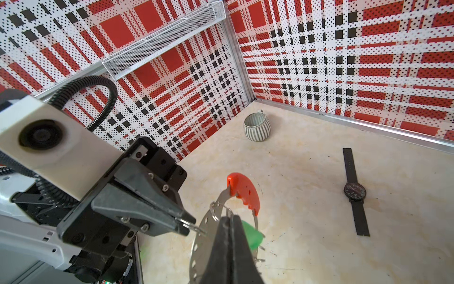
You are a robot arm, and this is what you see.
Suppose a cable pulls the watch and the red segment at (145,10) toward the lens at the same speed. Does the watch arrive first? Yes.
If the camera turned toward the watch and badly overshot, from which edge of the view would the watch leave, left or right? Left.
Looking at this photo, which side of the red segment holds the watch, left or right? Right.
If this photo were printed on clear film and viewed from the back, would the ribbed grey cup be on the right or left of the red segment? Left.
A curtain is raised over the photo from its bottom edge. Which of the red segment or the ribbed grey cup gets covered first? The ribbed grey cup.
